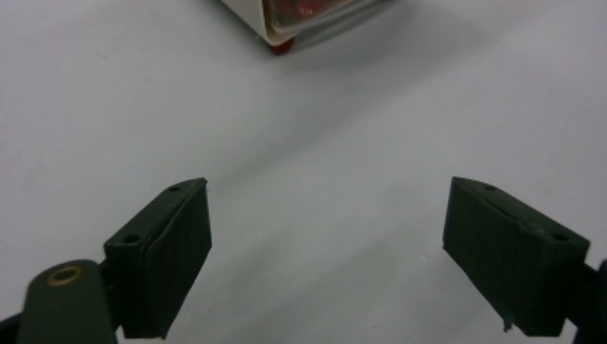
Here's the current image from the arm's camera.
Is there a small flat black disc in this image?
nope
